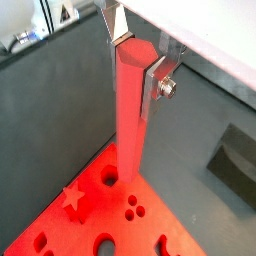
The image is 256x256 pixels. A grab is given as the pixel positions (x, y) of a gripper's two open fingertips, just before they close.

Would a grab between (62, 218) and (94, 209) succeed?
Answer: Yes

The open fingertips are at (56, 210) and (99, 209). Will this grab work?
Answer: Yes

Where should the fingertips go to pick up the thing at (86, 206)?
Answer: [[62, 221], [90, 191]]

